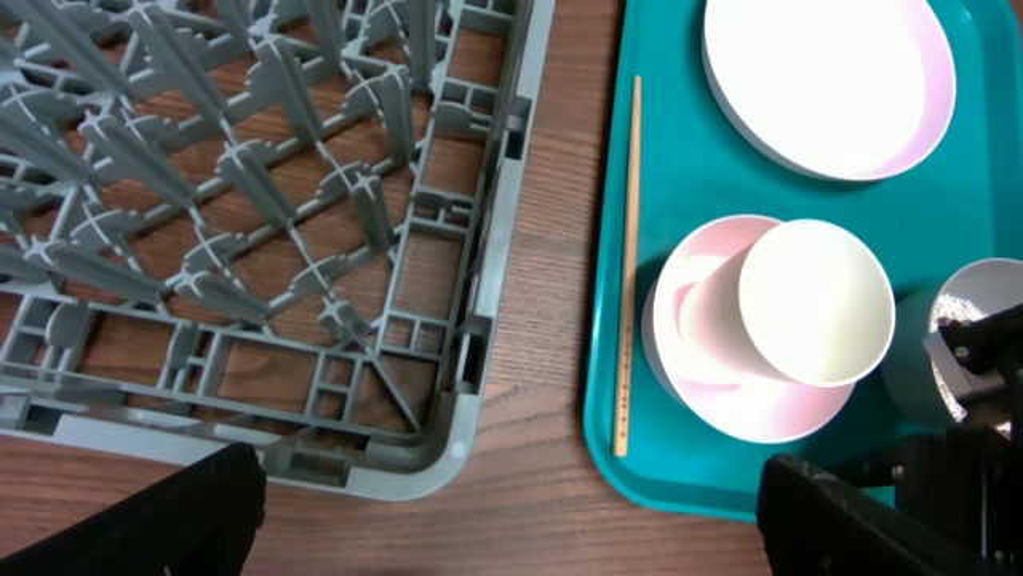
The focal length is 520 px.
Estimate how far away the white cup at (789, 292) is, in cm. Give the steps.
Actual size ≈ 7.2 cm
Edge pixels: (779, 377), (799, 222)
Size in pixels = sqrt((799 - 779)^2 + (377 - 222)^2) = 156 px
Distance from the camera = focal length * actual size / size in pixels = 520 * 7.2 / 156 = 24.0 cm
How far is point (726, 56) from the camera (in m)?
0.345
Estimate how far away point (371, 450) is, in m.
0.226
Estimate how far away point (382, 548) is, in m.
0.266
